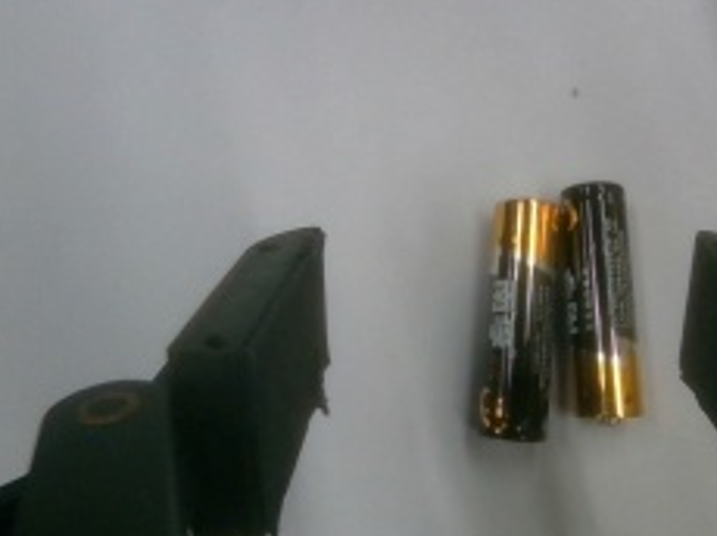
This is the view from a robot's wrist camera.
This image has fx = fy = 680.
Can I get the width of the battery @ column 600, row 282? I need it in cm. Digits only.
1.2
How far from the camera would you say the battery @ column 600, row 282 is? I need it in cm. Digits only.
13.7
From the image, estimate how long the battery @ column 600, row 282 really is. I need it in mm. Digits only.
48
